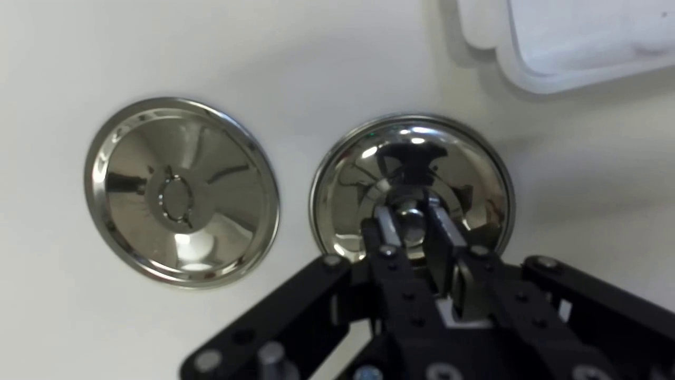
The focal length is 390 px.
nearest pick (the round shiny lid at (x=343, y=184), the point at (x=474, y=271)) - the point at (x=474, y=271)
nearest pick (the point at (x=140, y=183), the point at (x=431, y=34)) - the point at (x=431, y=34)
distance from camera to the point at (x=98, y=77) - 18.6 centimetres
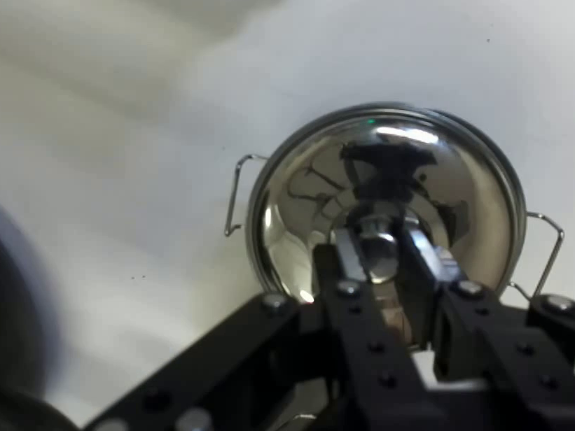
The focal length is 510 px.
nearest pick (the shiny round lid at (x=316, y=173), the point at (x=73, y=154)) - the shiny round lid at (x=316, y=173)
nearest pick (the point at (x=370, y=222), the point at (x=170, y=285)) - the point at (x=370, y=222)
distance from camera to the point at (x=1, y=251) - 25.9 centimetres
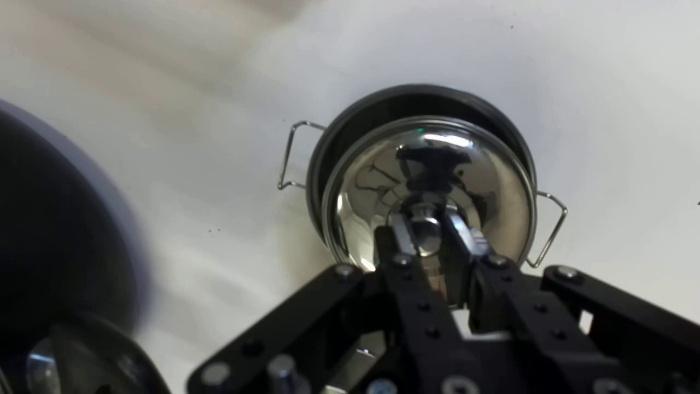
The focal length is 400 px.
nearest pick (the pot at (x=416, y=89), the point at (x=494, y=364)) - the point at (x=494, y=364)
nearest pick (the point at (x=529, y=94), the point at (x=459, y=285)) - the point at (x=459, y=285)
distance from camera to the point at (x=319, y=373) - 10.1 centimetres
